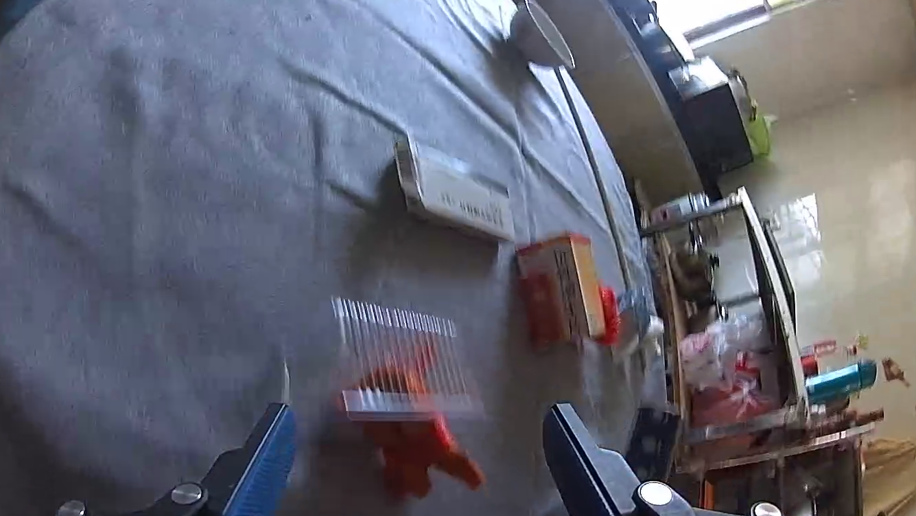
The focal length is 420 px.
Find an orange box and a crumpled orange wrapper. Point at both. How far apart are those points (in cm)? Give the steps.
Orange box: pixel (558, 284), depth ~ 29.8 cm
Crumpled orange wrapper: pixel (418, 450), depth ~ 17.8 cm
Gap across the image ~ 13.0 cm
Depth gap = 29.8 - 17.8 = 12.0 cm
Total distance = sqrt(gap across the image**2 + depth gap**2) = sqrt(13.0**2 + 12.0**2) = 17.7 cm
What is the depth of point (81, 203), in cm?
12.1
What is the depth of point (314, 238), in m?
0.200
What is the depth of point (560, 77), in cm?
61.0
